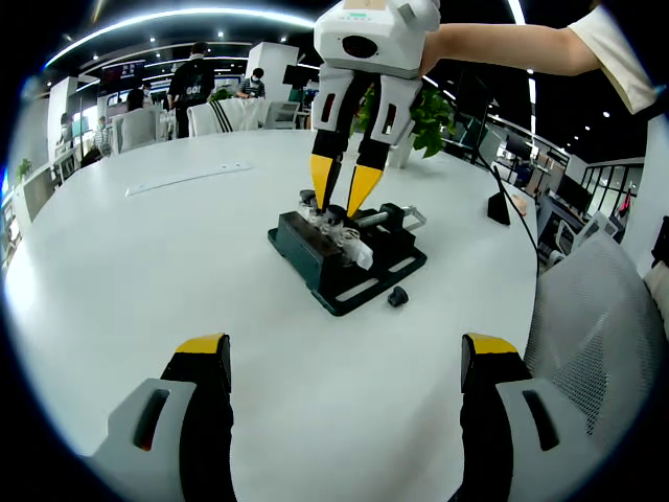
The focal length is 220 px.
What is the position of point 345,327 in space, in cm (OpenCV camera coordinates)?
(0.3, 7.2, 17.6)

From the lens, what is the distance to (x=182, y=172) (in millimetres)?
400

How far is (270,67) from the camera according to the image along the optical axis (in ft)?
11.036

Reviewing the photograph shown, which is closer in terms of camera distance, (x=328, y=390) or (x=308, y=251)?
(x=328, y=390)

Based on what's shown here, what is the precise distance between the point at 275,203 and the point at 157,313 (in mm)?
243

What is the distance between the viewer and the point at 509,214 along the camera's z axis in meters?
0.587

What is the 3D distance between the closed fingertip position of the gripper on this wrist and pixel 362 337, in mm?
60

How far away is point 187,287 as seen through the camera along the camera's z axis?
172mm

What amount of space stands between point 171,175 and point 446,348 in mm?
586

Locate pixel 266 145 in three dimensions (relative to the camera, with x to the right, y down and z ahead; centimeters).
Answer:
(-25.7, -32.7, 67.0)

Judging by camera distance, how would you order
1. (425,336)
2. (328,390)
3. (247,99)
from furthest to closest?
(247,99), (425,336), (328,390)

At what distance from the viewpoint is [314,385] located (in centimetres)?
12.9

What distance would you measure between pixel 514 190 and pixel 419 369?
1.398 metres

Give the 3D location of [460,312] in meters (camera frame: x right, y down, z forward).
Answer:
(0.129, 0.076, 0.209)

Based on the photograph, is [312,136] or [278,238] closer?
[278,238]

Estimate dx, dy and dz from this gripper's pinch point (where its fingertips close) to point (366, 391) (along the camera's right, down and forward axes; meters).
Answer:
(0.014, 0.047, 0.015)

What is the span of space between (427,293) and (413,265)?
4.1 cm

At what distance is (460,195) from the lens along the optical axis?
596mm

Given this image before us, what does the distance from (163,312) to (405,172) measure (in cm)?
69.4

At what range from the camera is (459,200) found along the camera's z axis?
0.550 metres

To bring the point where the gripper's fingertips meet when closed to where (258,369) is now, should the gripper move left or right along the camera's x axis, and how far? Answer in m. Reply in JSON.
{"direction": "left", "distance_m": 0.062}

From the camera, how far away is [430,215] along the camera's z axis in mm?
407

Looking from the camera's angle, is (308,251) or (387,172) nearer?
(308,251)

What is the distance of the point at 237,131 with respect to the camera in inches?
34.93

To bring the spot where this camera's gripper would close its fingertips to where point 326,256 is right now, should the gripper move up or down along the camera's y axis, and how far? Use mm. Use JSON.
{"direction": "up", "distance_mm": 47}

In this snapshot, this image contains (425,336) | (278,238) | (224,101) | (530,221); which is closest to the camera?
(425,336)

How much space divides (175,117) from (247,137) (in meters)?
1.570
